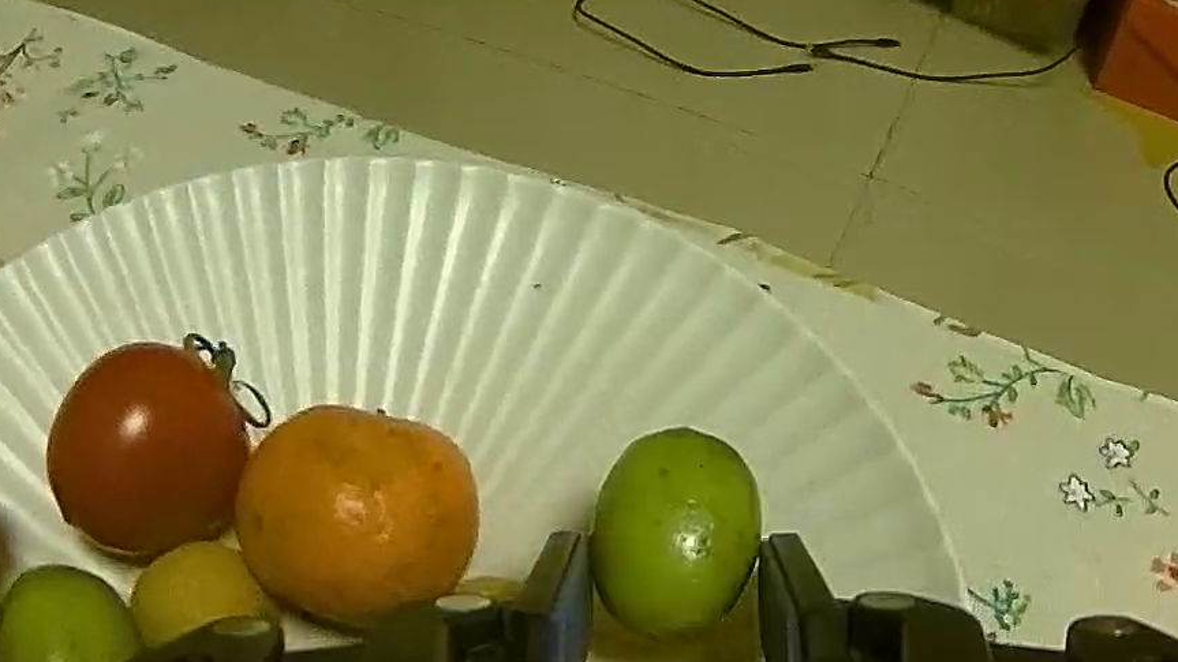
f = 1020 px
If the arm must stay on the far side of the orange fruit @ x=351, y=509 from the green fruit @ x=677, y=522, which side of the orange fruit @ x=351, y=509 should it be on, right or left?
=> left
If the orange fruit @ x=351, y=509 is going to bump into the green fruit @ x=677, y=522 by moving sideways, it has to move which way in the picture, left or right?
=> right
